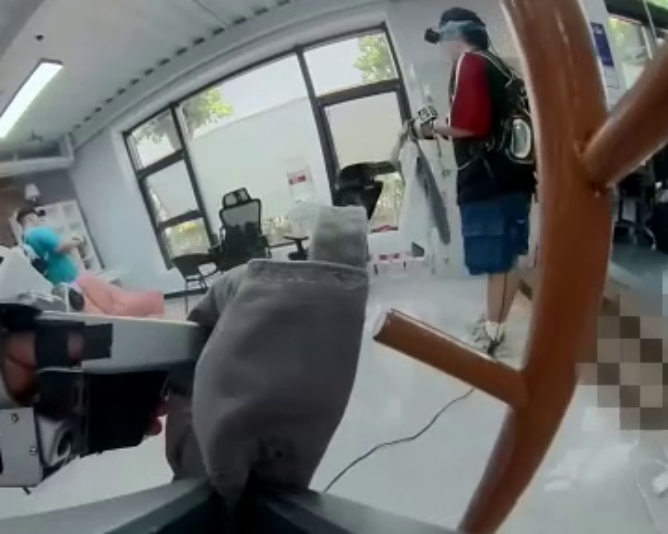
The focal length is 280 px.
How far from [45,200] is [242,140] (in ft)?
9.777

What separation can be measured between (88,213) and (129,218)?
0.864 meters

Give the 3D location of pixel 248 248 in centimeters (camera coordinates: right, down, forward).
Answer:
(-94.1, -23.4, 312.5)

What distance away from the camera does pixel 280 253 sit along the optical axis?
10.723 ft

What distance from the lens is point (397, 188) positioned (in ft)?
10.781

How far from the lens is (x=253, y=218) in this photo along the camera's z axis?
323.9 centimetres

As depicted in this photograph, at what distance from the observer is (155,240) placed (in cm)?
356.4

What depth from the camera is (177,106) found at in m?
3.242

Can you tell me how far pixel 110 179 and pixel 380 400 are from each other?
438.3cm

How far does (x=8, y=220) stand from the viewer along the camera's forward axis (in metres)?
2.182

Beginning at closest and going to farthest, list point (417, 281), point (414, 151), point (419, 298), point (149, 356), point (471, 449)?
point (149, 356) < point (471, 449) < point (414, 151) < point (419, 298) < point (417, 281)

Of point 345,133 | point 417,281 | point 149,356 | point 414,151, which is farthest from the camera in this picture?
point 345,133

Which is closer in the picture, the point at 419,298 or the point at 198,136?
the point at 419,298

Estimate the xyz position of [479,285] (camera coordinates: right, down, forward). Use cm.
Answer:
(131.3, 12.1, 260.8)

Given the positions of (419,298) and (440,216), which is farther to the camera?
(419,298)

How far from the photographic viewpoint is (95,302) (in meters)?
1.458

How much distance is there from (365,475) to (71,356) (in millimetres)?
1124

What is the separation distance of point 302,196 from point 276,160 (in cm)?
80.9

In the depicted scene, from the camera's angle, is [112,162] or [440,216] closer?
[440,216]

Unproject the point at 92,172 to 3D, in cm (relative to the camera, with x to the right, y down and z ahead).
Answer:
(-339.6, -167.6, 324.2)

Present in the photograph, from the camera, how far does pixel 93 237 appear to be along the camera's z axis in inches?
138.52

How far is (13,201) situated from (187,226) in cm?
252.7

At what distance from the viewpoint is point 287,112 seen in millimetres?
3196
